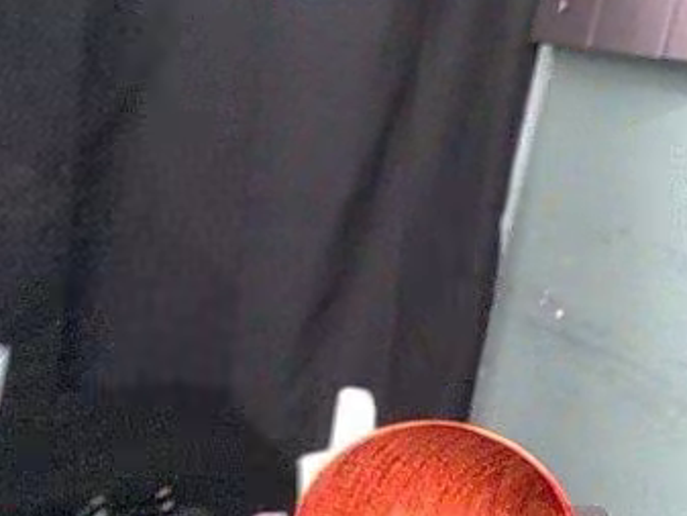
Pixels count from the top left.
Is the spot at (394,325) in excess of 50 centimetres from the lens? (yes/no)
Yes.
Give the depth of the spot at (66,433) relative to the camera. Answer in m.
Looks like 0.795 metres.
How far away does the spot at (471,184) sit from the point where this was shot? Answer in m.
Close to 0.939 metres.
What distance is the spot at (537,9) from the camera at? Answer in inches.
I'd say 34.8 inches.
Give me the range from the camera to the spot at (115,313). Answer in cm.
The camera is 85.5 centimetres from the spot at (115,313).
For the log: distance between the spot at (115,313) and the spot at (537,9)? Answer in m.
Somewhere around 0.567 metres.
